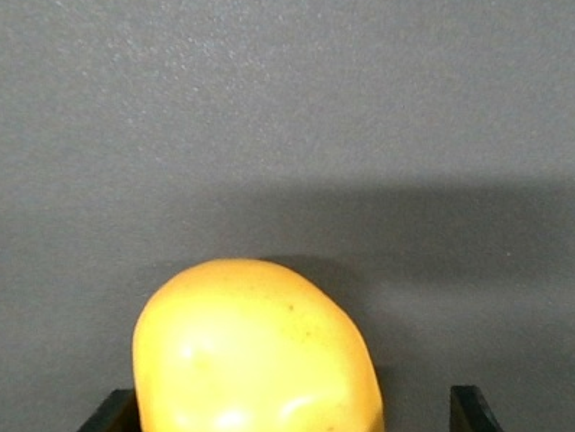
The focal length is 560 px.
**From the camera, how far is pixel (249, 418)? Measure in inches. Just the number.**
4.8

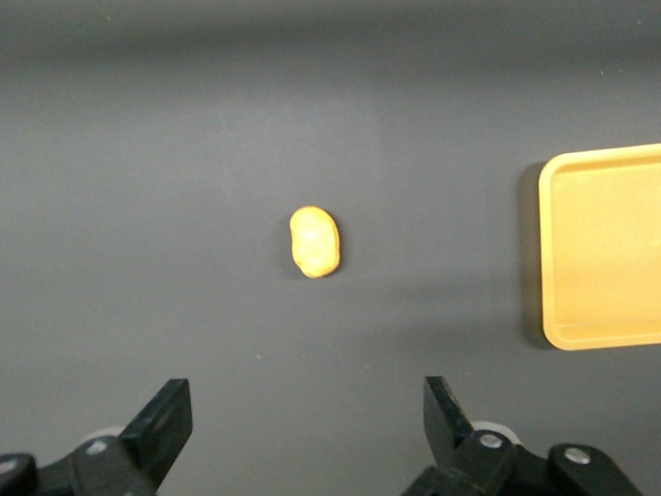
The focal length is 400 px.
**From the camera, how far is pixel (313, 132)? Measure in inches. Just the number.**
21.4

